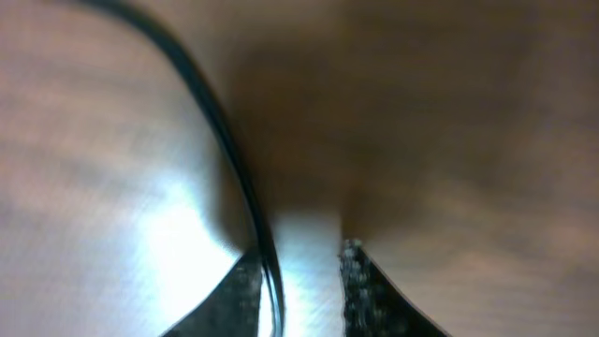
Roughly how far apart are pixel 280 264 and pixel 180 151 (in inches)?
1.93

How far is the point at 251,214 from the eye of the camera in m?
0.097

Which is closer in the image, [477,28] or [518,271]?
[477,28]

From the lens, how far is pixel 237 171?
9.4 centimetres

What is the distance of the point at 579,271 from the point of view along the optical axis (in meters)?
0.107

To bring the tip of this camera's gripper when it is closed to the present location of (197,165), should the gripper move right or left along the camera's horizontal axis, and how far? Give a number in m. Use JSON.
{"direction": "left", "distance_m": 0.030}

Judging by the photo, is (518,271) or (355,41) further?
(518,271)

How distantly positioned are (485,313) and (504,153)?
0.060 metres

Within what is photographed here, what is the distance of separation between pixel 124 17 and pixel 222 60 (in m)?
0.028

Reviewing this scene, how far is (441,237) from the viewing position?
10.2 cm

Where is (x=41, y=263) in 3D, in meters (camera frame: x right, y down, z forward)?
(-0.084, 0.032, 0.099)

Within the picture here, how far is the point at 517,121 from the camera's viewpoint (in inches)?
3.66

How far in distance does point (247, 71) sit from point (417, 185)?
0.063 meters

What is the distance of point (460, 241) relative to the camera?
0.103 m

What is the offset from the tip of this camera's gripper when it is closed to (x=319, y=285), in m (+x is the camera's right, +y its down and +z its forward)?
(0.008, 0.006, 0.010)

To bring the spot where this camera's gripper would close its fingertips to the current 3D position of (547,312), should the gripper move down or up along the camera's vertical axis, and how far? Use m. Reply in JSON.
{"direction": "down", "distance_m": 0.019}

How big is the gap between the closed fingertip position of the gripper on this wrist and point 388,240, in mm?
33

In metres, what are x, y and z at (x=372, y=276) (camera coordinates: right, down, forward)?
(0.018, 0.026, 0.073)

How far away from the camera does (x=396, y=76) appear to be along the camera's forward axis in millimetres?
88

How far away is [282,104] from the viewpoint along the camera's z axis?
0.089 meters

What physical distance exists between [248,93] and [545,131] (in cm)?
9.2

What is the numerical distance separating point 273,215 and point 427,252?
54 millimetres

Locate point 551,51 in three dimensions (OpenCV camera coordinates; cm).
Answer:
(7.5, -3.4, 8.8)

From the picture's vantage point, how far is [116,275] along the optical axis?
101 mm
